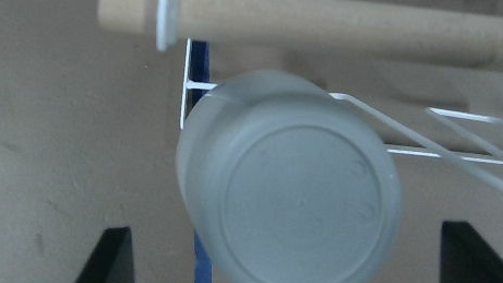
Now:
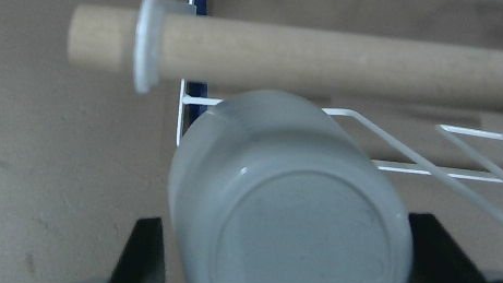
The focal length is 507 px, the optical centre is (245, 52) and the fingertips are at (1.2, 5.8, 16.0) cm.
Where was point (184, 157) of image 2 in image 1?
[192, 128]
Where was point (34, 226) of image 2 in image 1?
[43, 207]
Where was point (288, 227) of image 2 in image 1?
[288, 176]
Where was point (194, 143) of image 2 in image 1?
[201, 115]
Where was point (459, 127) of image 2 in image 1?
[448, 110]
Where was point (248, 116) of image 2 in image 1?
[250, 87]
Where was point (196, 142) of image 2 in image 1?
[203, 115]
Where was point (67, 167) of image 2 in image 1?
[75, 151]
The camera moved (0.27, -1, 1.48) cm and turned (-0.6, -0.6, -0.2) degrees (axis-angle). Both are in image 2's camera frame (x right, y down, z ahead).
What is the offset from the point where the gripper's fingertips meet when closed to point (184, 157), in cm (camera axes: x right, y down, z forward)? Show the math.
In image 1: (192, 128)
Lens distortion: small
Corrected for the turn = (192, 128) rotated by (0.6, 0.6, 0.2) degrees = (197, 122)
Parallax in y = 122 − 157 = -35 px
Pixels from centre = 122 − 52 = 70 px
Depth = (focal length × move down − pixels from centre × move ahead) / parallax = (507 × (-1) − 70 × 1.48) / (-35) = (-507 − 103.6) / (-35) = -610.6 / (-35) = 17.4 cm
Right of the camera = (x − centre x) × depth / focal length = (184 − 245) × 17.4 / 507 = -2.1 cm
Down from the camera = (y − centre y) × depth / focal length = (157 − 52) × 17.4 / 507 = 3.6 cm
From the fingertips = (right, down, depth) − fingertips = (-2.1, 3.6, 17.4) − (1.2, 5.8, 16.0) = (-3.3, -2.2, 1.4) cm
Between the fingers? no
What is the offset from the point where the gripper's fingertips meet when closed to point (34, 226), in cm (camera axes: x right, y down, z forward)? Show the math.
In image 1: (43, 207)
Lens distortion: small
Corrected for the turn = (43, 207) rotated by (0.6, 0.6, 0.2) degrees = (49, 200)
Parallax in y = 200 − 226 = -26 px
Pixels from centre = 200 − 52 = 148 px
Depth = (focal length × move down − pixels from centre × move ahead) / parallax = (507 × (-1) − 148 × 1.48) / (-26) = (-507 − 219.04) / (-26) = -726.04 / (-26) = 27.9 cm
Right of the camera = (x − centre x) × depth / focal length = (34 − 245) × 27.9 / 507 = -11.6 cm
Down from the camera = (y − centre y) × depth / focal length = (226 − 52) × 27.9 / 507 = 9.6 cm
From the fingertips = (right, down, depth) − fingertips = (-11.6, 9.6, 27.9) − (1.2, 5.8, 16.0) = (-12.8, 3.8, 11.9) cm
Between the fingers? no
